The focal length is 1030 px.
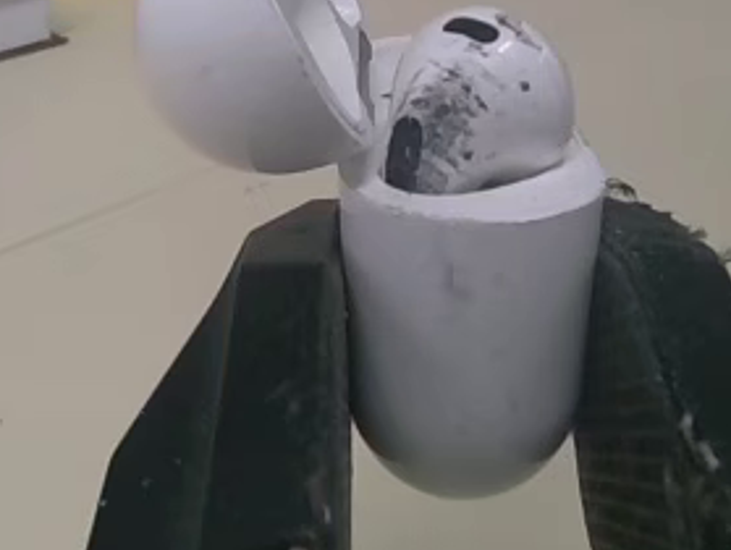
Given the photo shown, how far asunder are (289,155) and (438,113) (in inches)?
0.44

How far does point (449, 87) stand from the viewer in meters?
0.072

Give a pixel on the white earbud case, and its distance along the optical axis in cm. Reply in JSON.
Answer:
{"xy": [459, 307], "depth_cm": 7.4}

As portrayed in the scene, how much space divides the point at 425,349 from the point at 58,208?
0.279 metres

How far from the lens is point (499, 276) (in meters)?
0.073

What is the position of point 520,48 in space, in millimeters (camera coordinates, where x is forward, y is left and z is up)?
(74, -11, 17)

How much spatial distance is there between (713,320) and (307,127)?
3.1cm

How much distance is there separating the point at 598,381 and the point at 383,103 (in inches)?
1.04

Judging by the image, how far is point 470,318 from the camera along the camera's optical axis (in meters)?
0.074

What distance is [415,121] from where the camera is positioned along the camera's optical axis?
73mm

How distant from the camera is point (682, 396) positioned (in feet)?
0.213

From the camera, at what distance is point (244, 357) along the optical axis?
68 mm

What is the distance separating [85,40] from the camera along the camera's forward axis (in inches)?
18.64

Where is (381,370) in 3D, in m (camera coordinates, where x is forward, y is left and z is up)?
(0.079, -0.001, -0.007)

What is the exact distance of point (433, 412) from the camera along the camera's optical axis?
0.079 metres
